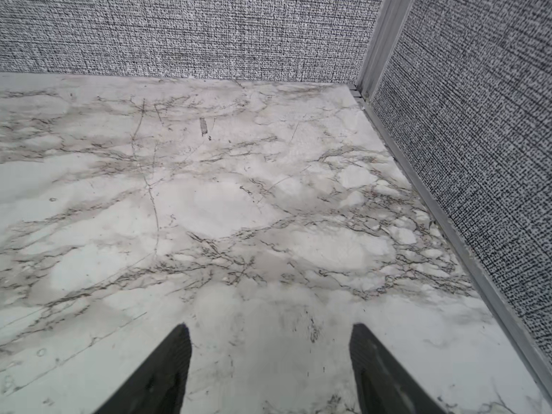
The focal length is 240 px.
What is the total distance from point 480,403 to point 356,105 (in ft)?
1.407

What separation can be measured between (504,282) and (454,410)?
0.478 ft

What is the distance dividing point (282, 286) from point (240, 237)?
0.068m

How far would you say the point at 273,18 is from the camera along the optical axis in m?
0.426

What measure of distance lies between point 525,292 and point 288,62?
0.478 m

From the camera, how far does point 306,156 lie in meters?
0.358

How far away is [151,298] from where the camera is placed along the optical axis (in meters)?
0.215

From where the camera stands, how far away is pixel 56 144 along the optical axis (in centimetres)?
31.9

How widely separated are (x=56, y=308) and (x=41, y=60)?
0.451 meters

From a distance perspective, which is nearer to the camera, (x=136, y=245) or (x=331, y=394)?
(x=331, y=394)

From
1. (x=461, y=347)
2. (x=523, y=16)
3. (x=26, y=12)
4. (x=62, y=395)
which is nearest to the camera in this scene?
(x=62, y=395)

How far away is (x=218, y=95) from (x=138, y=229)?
284 mm

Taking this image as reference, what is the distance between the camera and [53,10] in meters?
0.374

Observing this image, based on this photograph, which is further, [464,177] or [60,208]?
[464,177]

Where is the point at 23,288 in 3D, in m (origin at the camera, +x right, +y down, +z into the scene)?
(-0.221, 0.067, 0.208)

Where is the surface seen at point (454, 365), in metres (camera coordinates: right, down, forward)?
(0.152, 0.126, 0.211)

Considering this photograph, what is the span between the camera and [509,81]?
0.880 ft

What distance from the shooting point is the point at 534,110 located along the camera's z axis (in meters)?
0.248

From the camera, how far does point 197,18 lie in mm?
410

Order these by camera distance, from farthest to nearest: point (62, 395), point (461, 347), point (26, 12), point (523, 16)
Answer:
point (26, 12), point (523, 16), point (461, 347), point (62, 395)

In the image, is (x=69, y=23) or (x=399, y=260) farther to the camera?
(x=69, y=23)

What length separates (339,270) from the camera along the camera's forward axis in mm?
252

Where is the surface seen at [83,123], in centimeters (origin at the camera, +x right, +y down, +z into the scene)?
(-28.4, -11.5, 35.0)
